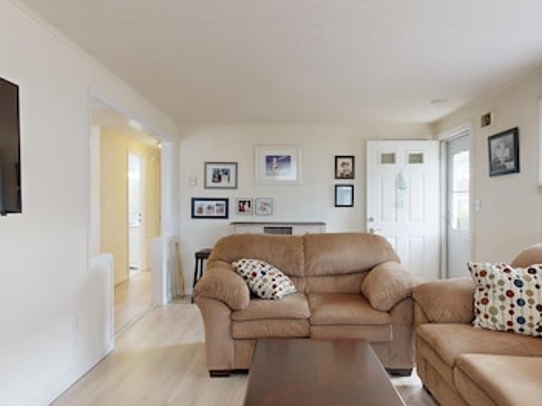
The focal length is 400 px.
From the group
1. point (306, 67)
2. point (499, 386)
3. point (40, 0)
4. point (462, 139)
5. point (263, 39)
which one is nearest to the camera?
point (499, 386)

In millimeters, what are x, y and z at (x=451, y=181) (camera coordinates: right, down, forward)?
(2309, -274, 5034)

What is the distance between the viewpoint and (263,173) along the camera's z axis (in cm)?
543

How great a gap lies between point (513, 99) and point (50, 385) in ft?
13.7

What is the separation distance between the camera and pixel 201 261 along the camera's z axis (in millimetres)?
5247

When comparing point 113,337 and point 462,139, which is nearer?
point 113,337

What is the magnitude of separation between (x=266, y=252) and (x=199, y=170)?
2.39 m

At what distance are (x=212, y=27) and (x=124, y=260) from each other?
188 inches

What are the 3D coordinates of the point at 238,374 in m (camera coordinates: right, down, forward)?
(-0.22, 1.21, 2.84)

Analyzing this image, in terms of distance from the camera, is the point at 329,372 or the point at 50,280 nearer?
the point at 329,372

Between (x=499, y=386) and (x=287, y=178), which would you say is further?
(x=287, y=178)

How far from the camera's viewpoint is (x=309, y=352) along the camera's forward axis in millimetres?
2091

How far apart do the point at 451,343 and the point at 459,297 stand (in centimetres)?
44

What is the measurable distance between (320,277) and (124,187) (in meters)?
4.09

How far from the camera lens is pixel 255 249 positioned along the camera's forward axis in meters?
3.44

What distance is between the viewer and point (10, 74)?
2111 mm

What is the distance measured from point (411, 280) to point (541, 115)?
1.72 meters

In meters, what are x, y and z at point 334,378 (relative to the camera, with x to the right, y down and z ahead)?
(0.28, 0.77, 1.75)

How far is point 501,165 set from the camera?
145 inches

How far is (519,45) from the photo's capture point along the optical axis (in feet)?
8.72

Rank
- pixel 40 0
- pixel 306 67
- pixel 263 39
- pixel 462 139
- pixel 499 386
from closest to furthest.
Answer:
1. pixel 499 386
2. pixel 40 0
3. pixel 263 39
4. pixel 306 67
5. pixel 462 139

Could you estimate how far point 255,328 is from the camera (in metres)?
2.76

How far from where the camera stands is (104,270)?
127 inches
